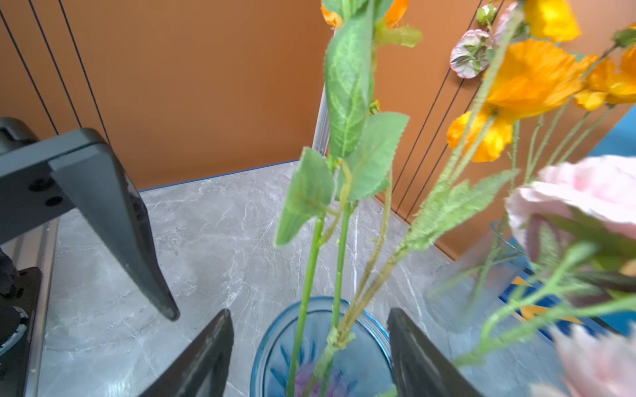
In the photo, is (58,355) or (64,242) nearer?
(58,355)

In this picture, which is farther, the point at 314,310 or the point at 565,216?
the point at 314,310

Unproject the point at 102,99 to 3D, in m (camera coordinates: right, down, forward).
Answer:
(-0.430, -0.179, 0.461)

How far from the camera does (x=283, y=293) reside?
16.04 inches

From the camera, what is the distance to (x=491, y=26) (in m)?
0.427

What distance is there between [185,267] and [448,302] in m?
0.492

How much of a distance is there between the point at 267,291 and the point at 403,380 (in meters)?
0.358

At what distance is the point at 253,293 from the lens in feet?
1.303

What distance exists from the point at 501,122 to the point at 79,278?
57.3cm

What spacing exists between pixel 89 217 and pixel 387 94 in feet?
2.235

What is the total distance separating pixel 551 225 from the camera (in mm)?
119

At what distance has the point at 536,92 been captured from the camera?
13.1 centimetres

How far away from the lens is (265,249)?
1.561ft

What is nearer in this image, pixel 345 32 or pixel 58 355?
pixel 345 32

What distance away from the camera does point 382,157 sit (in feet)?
0.375

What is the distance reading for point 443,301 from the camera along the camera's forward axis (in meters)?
0.423

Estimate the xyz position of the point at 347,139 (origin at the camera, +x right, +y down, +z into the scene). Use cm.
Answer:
(1.5, -2.0, 9.2)

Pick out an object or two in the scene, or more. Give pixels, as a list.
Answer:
- green stems (341, 254)
